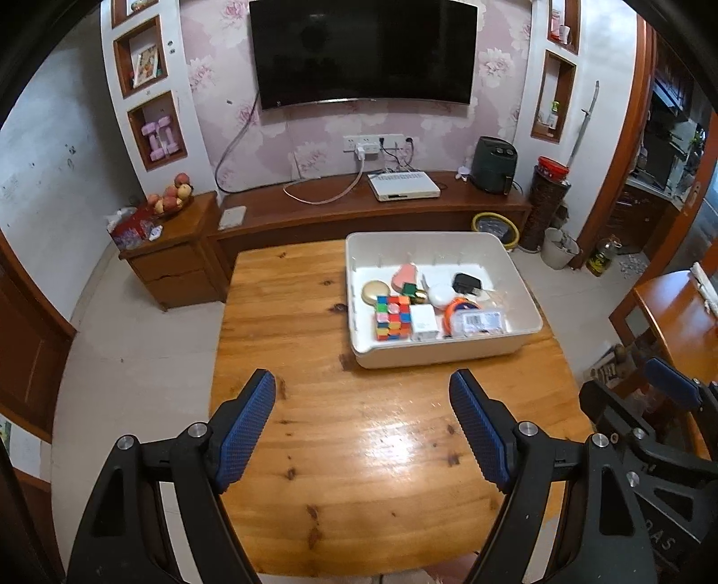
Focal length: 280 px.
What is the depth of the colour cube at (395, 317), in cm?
44.5
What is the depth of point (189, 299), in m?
1.295
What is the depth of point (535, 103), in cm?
104.8
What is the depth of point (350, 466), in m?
0.335
